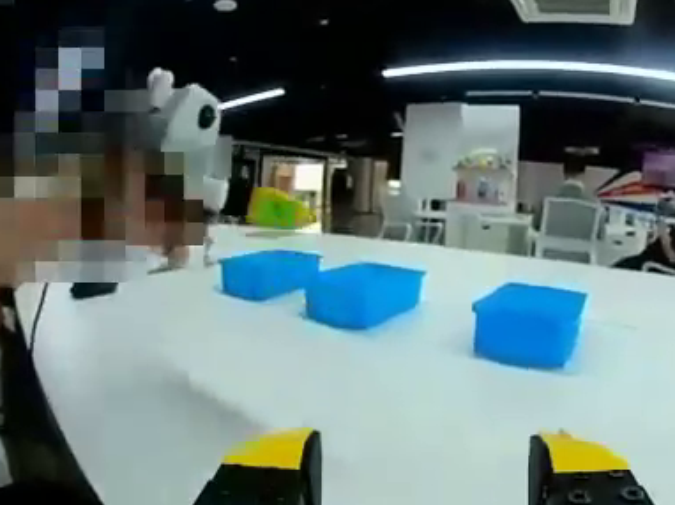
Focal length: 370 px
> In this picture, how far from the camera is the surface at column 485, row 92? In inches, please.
Its depth is about 171.4 in.
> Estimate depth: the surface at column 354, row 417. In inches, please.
I'd say 11.1 in.
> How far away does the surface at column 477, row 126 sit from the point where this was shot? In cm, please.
About 404.2 cm from the camera.
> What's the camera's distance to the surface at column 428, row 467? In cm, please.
Somewhere near 21.5 cm.
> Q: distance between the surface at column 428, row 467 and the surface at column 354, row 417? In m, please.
Close to 0.081 m.
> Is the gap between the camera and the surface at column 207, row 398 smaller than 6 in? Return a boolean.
False
